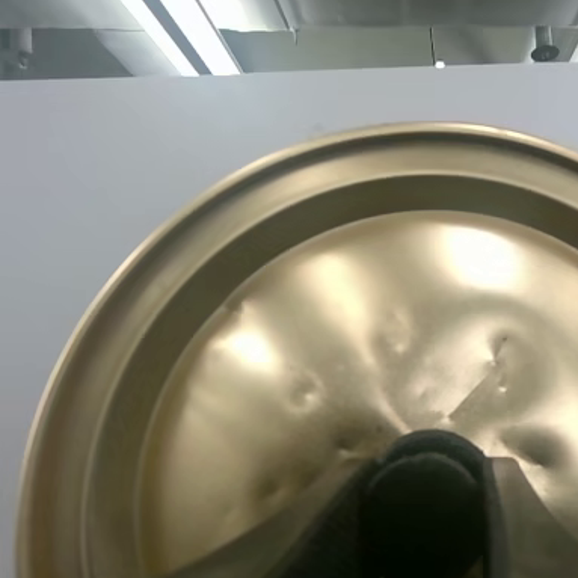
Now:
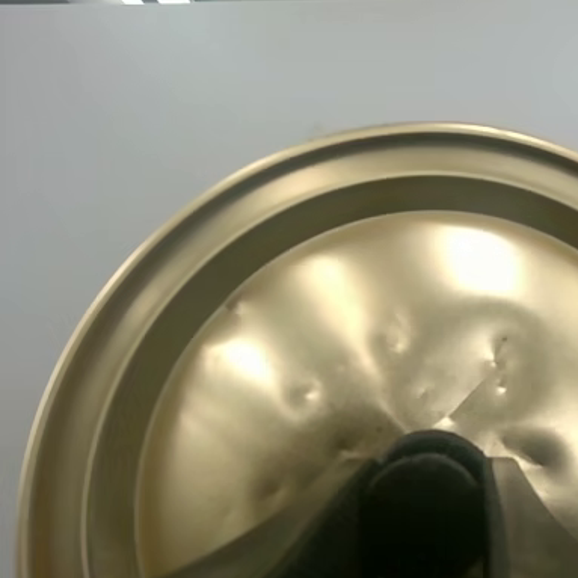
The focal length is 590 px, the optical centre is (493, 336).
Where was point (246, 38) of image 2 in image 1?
[280, 103]
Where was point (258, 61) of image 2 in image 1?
[291, 124]
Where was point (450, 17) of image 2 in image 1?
[471, 82]
